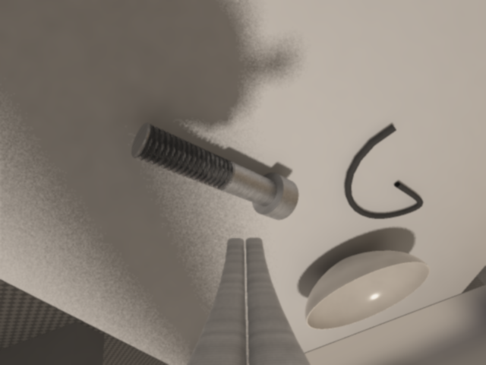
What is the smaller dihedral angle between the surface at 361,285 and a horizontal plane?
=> about 31 degrees
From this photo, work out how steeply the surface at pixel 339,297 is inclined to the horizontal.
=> about 34 degrees
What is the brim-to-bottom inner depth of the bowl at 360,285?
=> about 4 centimeters
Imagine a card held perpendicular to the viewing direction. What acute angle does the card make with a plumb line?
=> about 44 degrees
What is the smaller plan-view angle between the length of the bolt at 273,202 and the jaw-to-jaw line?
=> about 40 degrees
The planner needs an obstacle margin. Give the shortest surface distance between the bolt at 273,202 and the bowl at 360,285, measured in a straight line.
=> about 13 centimeters
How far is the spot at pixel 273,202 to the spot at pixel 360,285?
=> about 27 centimeters
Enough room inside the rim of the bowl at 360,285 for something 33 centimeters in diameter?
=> no
